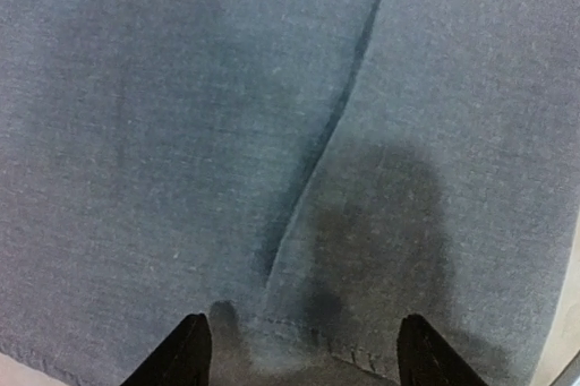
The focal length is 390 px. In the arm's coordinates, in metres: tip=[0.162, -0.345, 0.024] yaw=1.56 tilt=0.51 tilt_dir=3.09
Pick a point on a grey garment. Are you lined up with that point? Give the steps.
Grey garment: at (291, 96)
Spot straight below the gripper: (302, 309)
Gap right in the image ≈ -0.004 m
Gap up in the image ≈ 0.067 m
Image right, in the arm's axes = (cos(yaw), sin(yaw)) = (cos(1.56), sin(1.56)) = (0.011, 1.000)
Image up, in the arm's axes = (-sin(yaw), cos(yaw)) = (-1.000, 0.011)
Move = gap right · image right + gap up · image up = -0.004 · (0.011, 1.000) + 0.067 · (-1.000, 0.011) = (-0.067, -0.003) m
Target = tip + move = (0.162, -0.345) + (-0.067, -0.003) = (0.095, -0.348) m
Distance to move = √((-0.067)² + (-0.003)²) = 0.067 m
Lined up (within 0.02 m)? 0.067 ≥ 0.02, so no
